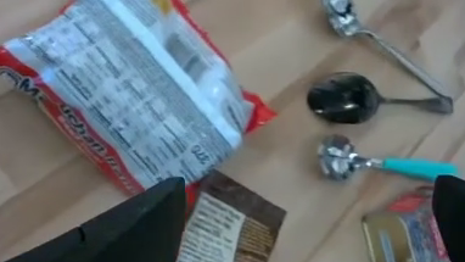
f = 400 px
Centring the packet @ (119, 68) horizontally in the photo means moving it to the right.
The sideways direction that takes the gripper away from the barcode label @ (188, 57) is right.
